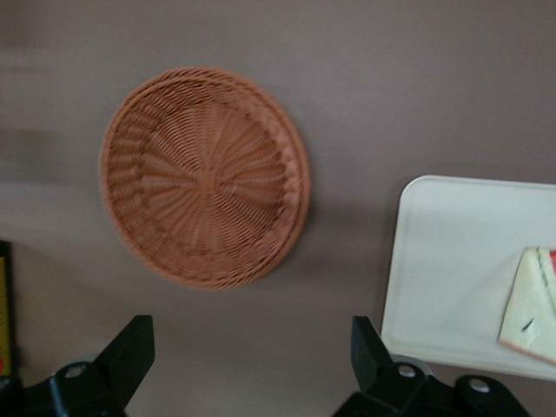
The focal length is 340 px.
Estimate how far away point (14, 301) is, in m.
0.60
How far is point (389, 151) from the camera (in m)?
0.45
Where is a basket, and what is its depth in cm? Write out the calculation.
Position in the image: (205, 182)
Edges: (155, 78), (255, 278)
Size in the image = √((255 - 155)² + (278 - 78)²) = 224 px
True size ≈ 28.9 cm
Depth = focal length · true size / size in the image = 340 · 28.9 / 224 = 43.9 cm
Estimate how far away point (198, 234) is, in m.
0.50
